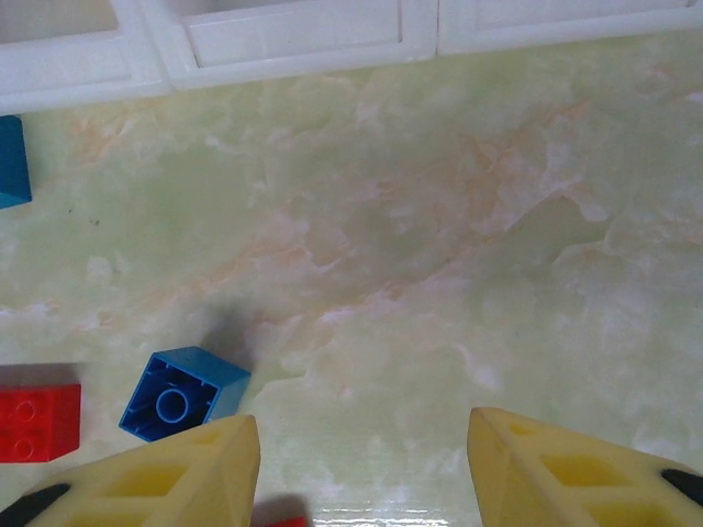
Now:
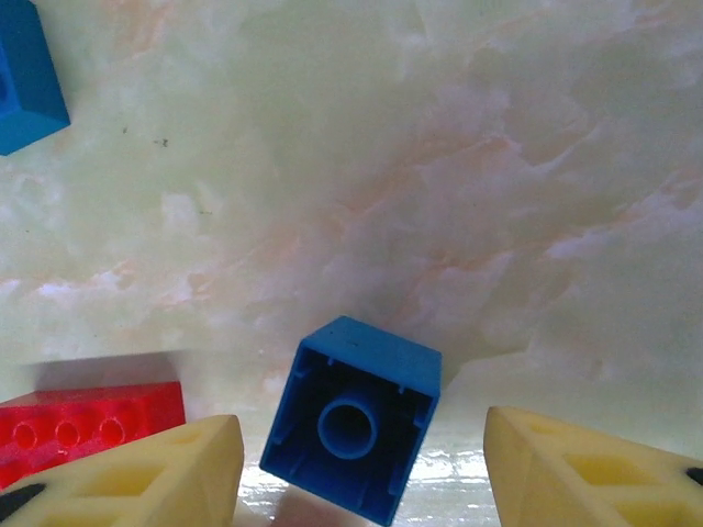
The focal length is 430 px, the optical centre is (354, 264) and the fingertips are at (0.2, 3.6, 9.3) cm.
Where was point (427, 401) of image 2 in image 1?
[215, 390]
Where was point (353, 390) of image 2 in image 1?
[179, 383]
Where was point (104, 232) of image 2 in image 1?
[43, 277]
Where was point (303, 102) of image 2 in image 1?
[190, 210]
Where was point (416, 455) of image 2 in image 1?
[207, 420]
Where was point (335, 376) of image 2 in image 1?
[170, 375]
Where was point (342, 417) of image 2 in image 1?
[170, 399]
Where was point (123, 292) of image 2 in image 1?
[49, 319]
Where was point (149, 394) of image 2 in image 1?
[57, 391]
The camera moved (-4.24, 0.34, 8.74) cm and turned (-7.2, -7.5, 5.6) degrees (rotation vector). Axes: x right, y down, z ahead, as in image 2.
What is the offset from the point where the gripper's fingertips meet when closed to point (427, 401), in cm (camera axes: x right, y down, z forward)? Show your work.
Same point in image 1: (215, 390)
Lens distortion: small
Without the rotation = (215, 390) rotated by (7.2, 7.5, -5.6) degrees = (288, 340)
Parallax in x = 288 - 427 = -139 px
Pixels from centre = 288 - 354 = -66 px
Depth = (focal length * move right - pixels from centre * move ahead) / parallax = (430 * (-4.24) - (-66) * 8.74) / (-139) = (-1823.2 - (-576.84)) / (-139) = -1246.36 / (-139) = 9.0 cm
Right of the camera = (x - centre x) * depth / focal length = (427 - 354) * 9.0 / 430 = 1.5 cm
Down from the camera = (y - centre y) * depth / focal length = (401 - 264) * 9.0 / 430 = 2.9 cm
Offset = (right, down, depth) - fingertips = (1.5, 2.9, 9.0) - (0.2, 3.6, 9.3) = (1.3, -0.7, -0.3) cm
Would the fingertips close on that exact spot? yes
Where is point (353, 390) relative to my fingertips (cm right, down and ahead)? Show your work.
Same point in image 1: (179, 383)
Lens distortion: small
Without the rotation = (179, 383) rotated by (7.2, 7.5, -5.6) degrees = (254, 336)
Parallax in x = 254 - 353 = -99 px
Pixels from centre = 254 - 354 = -100 px
Depth = (focal length * move right - pixels from centre * move ahead) / parallax = (430 * (-4.24) - (-100) * 8.74) / (-99) = (-1823.2 - (-874)) / (-99) = -949.2 / (-99) = 9.6 cm
Right of the camera = (x - centre x) * depth / focal length = (353 - 354) * 9.6 / 430 = 0.0 cm
Down from the camera = (y - centre y) * depth / focal length = (390 - 264) * 9.6 / 430 = 2.8 cm
Offset = (right, down, depth) - fingertips = (0.0, 2.8, 9.6) - (0.2, 3.6, 9.3) = (-0.2, -0.8, 0.3) cm
Would the fingertips close on that exact spot? maybe
